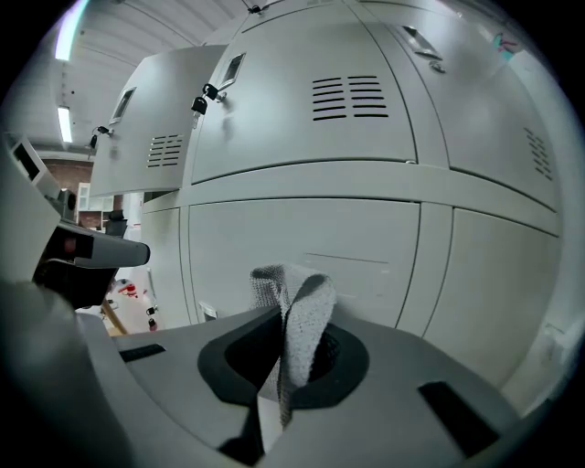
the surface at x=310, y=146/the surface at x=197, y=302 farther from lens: surface at x=197, y=302
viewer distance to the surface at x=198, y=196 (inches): 6
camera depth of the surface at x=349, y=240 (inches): 4
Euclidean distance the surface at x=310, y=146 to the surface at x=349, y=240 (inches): 3
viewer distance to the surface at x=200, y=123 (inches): 6
